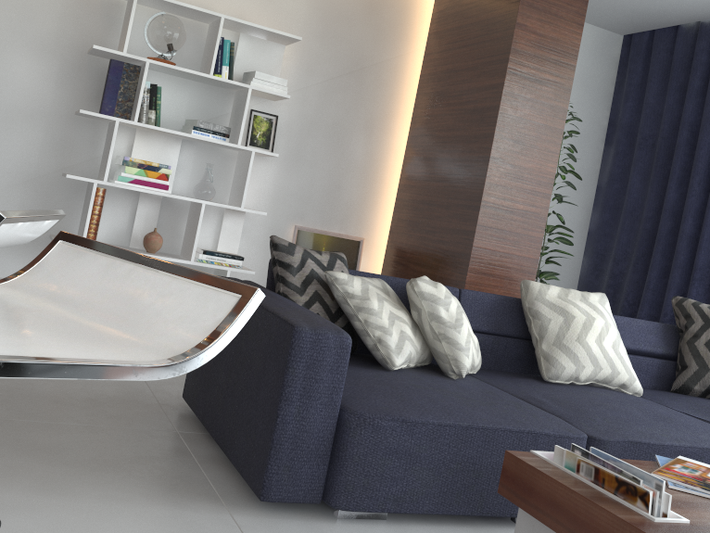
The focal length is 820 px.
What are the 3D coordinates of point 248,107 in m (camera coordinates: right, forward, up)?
(-0.67, 5.08, 1.00)

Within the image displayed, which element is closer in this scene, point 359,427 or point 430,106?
point 359,427

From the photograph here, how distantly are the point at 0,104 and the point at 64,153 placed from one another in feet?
1.40

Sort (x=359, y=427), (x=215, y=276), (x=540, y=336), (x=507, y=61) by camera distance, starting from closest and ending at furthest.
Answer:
(x=215, y=276) < (x=359, y=427) < (x=540, y=336) < (x=507, y=61)

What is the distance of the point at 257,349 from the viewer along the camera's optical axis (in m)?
2.40

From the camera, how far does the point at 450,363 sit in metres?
2.90

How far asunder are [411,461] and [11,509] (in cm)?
100

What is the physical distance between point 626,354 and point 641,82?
3068mm

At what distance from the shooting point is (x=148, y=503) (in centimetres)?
211

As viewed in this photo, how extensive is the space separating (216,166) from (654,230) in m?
2.96

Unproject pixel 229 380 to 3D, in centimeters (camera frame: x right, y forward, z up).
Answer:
(-39, 259, -35)

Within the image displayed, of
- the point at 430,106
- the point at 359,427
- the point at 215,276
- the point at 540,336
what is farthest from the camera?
the point at 430,106

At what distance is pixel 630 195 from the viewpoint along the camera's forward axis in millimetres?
5707

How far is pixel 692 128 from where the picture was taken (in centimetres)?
532

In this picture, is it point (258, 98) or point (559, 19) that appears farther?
point (258, 98)

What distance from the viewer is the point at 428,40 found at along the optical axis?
5.34 metres

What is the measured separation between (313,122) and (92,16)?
58.4 inches

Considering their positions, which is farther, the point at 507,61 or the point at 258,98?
the point at 258,98

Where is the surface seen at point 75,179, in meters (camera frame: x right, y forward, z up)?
(-1.62, 4.73, 0.50)

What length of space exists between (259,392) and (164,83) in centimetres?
303

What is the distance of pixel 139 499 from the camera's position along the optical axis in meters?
2.13

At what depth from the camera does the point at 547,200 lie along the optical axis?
4.65 meters

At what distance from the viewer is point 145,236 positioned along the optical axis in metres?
4.75
